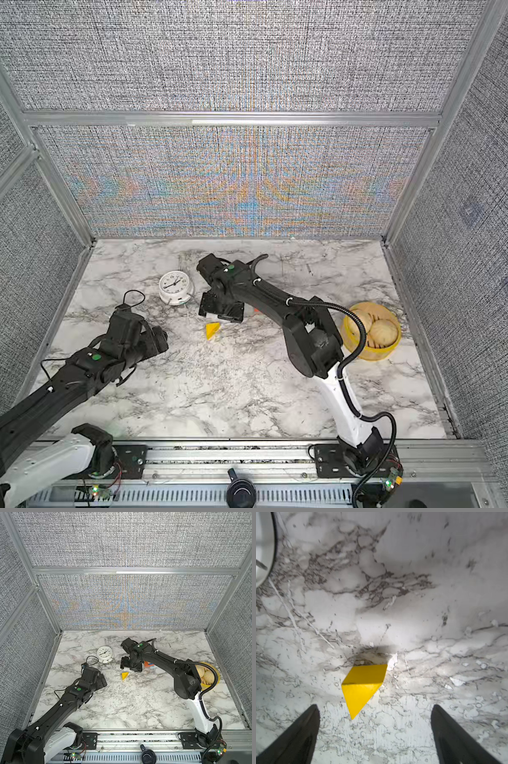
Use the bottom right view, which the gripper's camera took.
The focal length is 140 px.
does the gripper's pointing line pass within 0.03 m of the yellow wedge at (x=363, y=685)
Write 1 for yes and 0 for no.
1
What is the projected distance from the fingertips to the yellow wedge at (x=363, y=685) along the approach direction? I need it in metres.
0.031 m ahead.
